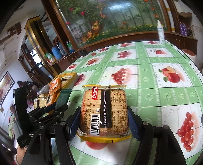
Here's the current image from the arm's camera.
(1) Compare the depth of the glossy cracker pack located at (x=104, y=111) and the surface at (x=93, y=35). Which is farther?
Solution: I think the surface at (x=93, y=35).
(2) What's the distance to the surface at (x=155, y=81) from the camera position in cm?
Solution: Its depth is about 19.6 cm.
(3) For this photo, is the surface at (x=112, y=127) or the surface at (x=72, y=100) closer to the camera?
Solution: The surface at (x=112, y=127) is nearer.
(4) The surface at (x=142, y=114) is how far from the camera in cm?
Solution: 15.0 cm from the camera.
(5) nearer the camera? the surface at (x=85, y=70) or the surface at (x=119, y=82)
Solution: Going with the surface at (x=119, y=82).
